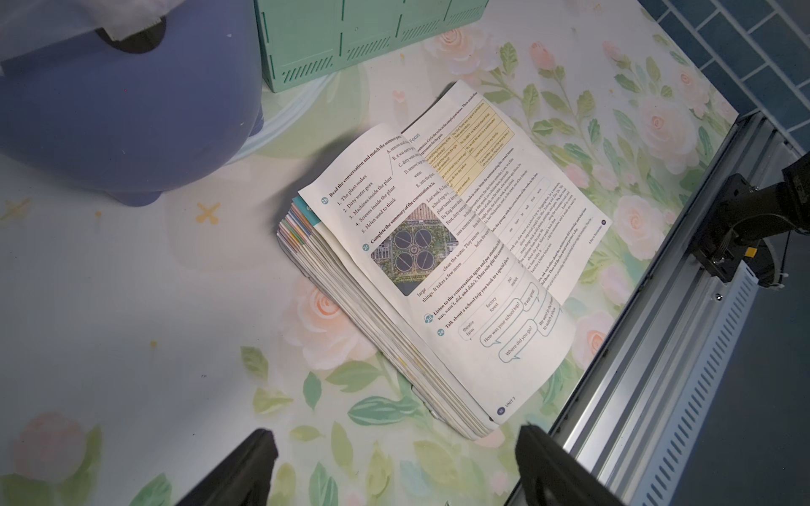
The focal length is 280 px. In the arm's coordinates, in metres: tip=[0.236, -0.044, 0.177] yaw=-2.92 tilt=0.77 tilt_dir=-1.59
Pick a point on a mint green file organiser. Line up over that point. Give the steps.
Mint green file organiser: at (350, 39)
Where the gripper would land: (356, 373)
Error right in the picture ≈ -0.021 m
Error up in the picture ≈ 0.303 m
Picture right, in the arm's axes = (cos(yaw), sin(yaw)) = (cos(-2.92), sin(-2.92)) = (-0.976, -0.220)
Picture up, in the arm's axes = (-sin(yaw), cos(yaw)) = (0.220, -0.976)
Move = error right × picture right + error up × picture up = -0.021 × (-0.976, -0.220) + 0.303 × (0.220, -0.976) = (0.087, -0.291) m
Target = tip + move = (0.236, -0.044) + (0.087, -0.291) = (0.323, -0.335) m
Distance to move = √(0.087² + (-0.291)²) = 0.304 m
Lined up to begin with (within 0.02 m)? 0.304 ≥ 0.02, so no
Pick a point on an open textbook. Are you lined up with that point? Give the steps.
Open textbook: at (447, 264)
Where the gripper would land: (356, 373)
Error right in the picture ≈ 0.071 m
Error up in the picture ≈ 0.086 m
Picture right, in the arm's axes = (cos(yaw), sin(yaw)) = (cos(-2.92), sin(-2.92)) = (-0.976, -0.220)
Picture up, in the arm's axes = (-sin(yaw), cos(yaw)) = (0.220, -0.976)
Move = error right × picture right + error up × picture up = 0.071 × (-0.976, -0.220) + 0.086 × (0.220, -0.976) = (-0.050, -0.100) m
Target = tip + move = (0.236, -0.044) + (-0.050, -0.100) = (0.186, -0.144) m
Distance to move = √((-0.050)² + (-0.100)²) = 0.112 m
Lined up (within 0.02 m)? 0.112 ≥ 0.02, so no
